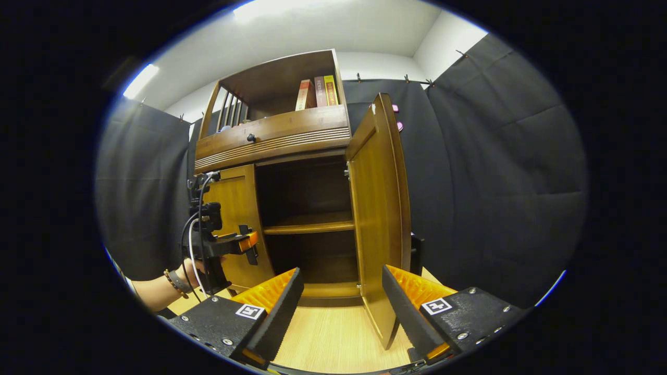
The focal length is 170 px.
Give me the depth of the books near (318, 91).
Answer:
23.3 in
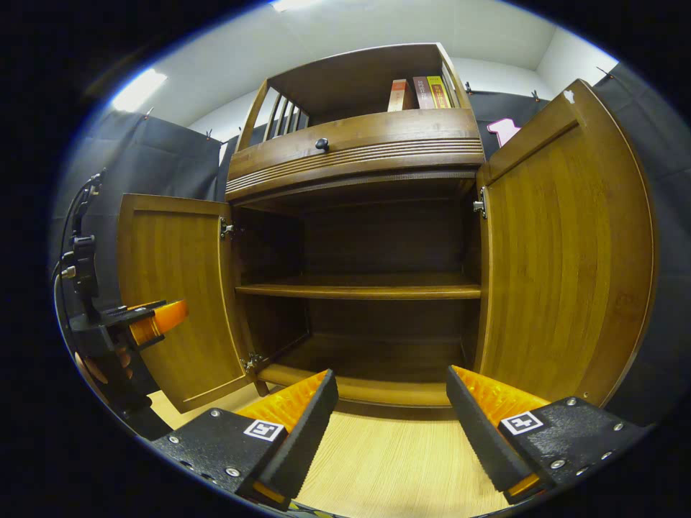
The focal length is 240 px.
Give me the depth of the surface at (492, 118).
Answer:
27.0 in
